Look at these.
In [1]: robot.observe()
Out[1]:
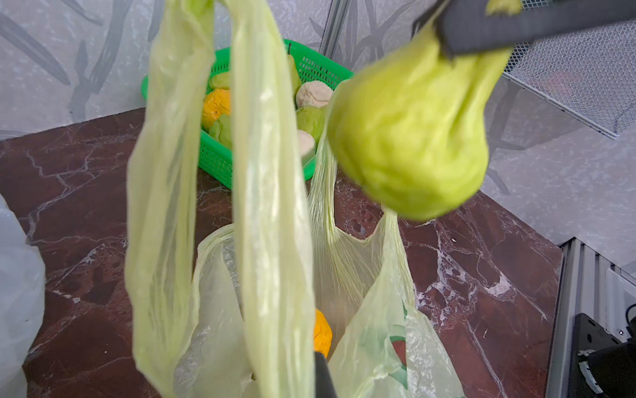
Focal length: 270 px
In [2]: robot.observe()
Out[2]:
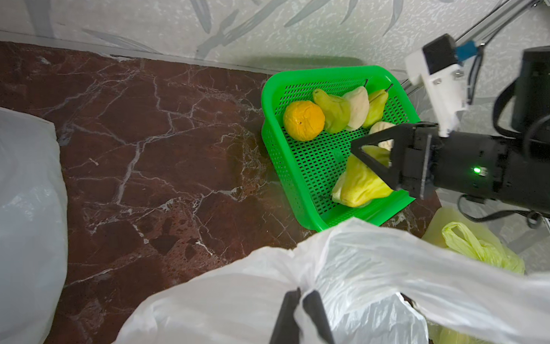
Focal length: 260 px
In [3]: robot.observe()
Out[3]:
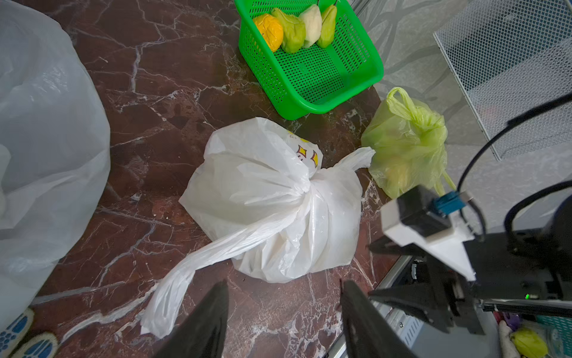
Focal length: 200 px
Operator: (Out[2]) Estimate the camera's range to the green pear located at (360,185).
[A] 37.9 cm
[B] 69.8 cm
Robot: [A] 37.9 cm
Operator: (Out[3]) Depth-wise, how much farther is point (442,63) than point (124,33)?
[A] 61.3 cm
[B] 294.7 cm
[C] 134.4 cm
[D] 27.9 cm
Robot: [D] 27.9 cm
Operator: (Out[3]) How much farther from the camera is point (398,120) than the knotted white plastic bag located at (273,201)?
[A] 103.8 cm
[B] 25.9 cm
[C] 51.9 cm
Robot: [B] 25.9 cm
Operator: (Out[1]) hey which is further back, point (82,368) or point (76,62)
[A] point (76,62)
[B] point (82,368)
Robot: [A] point (76,62)
